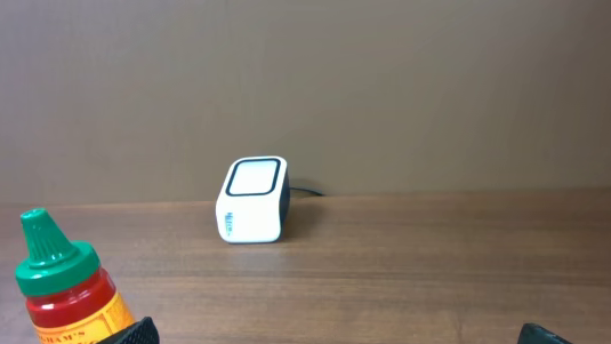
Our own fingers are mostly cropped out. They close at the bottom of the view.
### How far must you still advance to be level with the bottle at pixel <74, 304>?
9.4 cm

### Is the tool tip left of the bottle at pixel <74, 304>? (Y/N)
N

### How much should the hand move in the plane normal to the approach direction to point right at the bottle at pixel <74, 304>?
left: 15.0 cm / down: 6.7 cm

